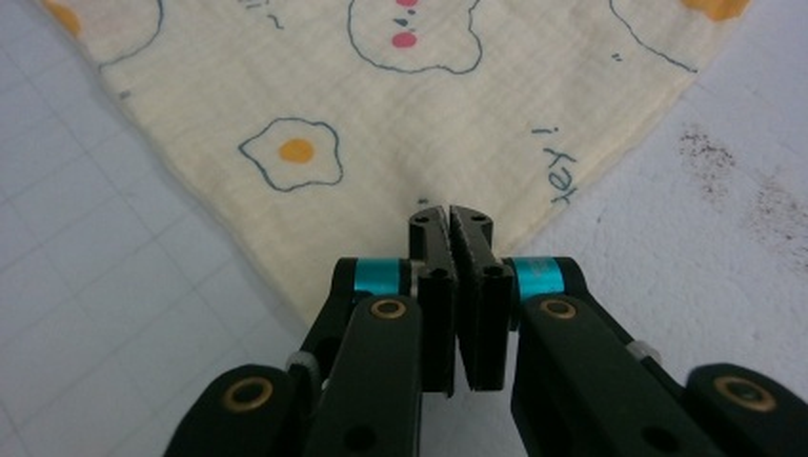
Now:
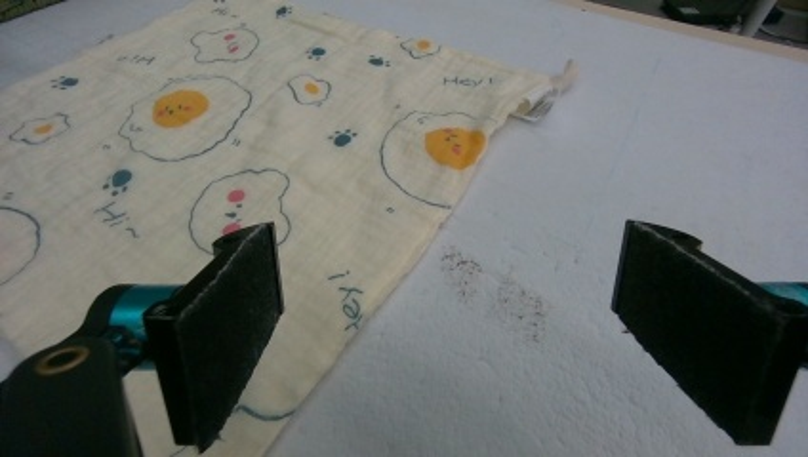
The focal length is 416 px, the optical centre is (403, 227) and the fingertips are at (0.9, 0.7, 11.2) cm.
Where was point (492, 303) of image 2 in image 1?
[749, 211]
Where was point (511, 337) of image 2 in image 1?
[774, 261]
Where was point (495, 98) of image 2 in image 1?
out of view
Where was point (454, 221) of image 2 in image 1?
[698, 92]
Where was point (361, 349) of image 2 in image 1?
[571, 231]
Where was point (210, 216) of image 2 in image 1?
[374, 18]
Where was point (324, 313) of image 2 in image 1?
[525, 176]
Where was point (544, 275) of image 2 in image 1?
out of view
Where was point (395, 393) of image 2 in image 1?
[617, 296]
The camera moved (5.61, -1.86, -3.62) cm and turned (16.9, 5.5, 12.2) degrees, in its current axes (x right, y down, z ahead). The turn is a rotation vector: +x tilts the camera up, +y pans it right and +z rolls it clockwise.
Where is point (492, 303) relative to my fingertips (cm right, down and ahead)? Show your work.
Match in image 1: (749, 211)
Lens distortion: small
Without the rotation = (749, 211) rotated by (-16.9, -5.5, -12.2) degrees = (691, 266)
Parallax in x = 691 − 492 = 199 px
Pixels from centre = 691 − 403 = 288 px
Depth = (focal length × move right − pixels from centre × move ahead) / parallax = (416 × 5.61 − 288 × (-3.62)) / 199 = (2333.76 − (-1042.56)) / 199 = 3376.32 / 199 = 17.0 cm
Right of the camera = (x − centre x) × depth / focal length = (492 − 403) × 17.0 / 416 = 3.6 cm
Down from the camera = (y − centre y) × depth / focal length = (303 − 227) × 17.0 / 416 = 3.1 cm
From the fingertips = (right, down, depth) − fingertips = (3.6, 3.1, 17.0) − (0.9, 0.7, 11.2) = (2.7, 2.4, 5.8) cm
Would closing now pinch that exact spot? no
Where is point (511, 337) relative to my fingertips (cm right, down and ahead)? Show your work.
Match in image 1: (774, 261)
Lens distortion: small
Without the rotation = (774, 261) rotated by (-16.9, -5.5, -12.2) degrees = (732, 308)
Parallax in x = 732 − 511 = 221 px
Pixels from centre = 732 − 403 = 329 px
Depth = (focal length × move right − pixels from centre × move ahead) / parallax = (416 × 5.61 − 329 × (-3.62)) / 221 = (2333.76 − (-1190.98)) / 221 = 3524.74 / 221 = 15.9 cm
Right of the camera = (x − centre x) × depth / focal length = (511 − 403) × 15.9 / 416 = 4.1 cm
Down from the camera = (y − centre y) × depth / focal length = (337 − 227) × 15.9 / 416 = 4.2 cm
From the fingertips = (right, down, depth) − fingertips = (4.1, 4.2, 15.9) − (0.9, 0.7, 11.2) = (3.2, 3.5, 4.7) cm
Would closing now pinch that exact spot? no
